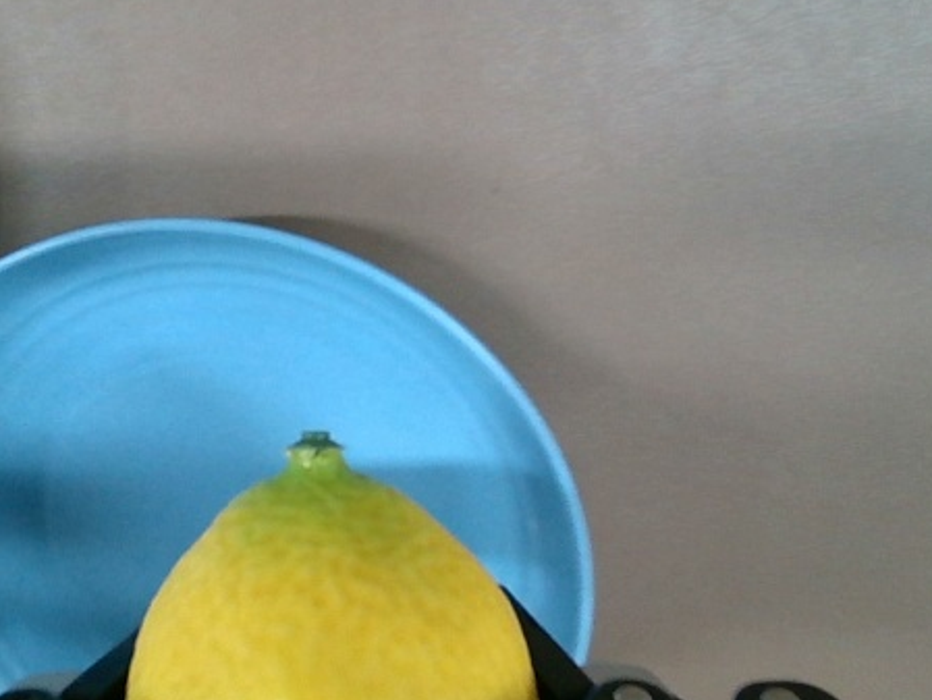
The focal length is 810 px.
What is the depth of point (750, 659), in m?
0.23
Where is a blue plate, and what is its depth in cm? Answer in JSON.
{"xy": [59, 424], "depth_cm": 21.6}
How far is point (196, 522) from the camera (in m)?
0.22
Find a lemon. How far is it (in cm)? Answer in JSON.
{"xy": [333, 657], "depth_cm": 9.8}
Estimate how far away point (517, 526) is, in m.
0.21
